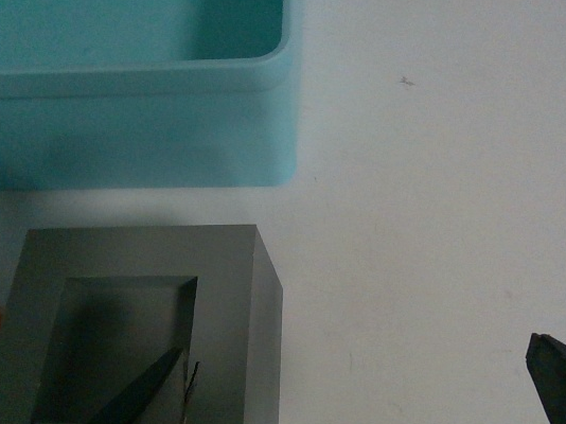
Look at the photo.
Q: How much further along its pointing direction must the tool tip go to reach the level of the box at x=121, y=91? No need to be exact.
A: 10 centimetres
Q: For alignment with the box at x=121, y=91, would you move the gripper left or right?
A: Left
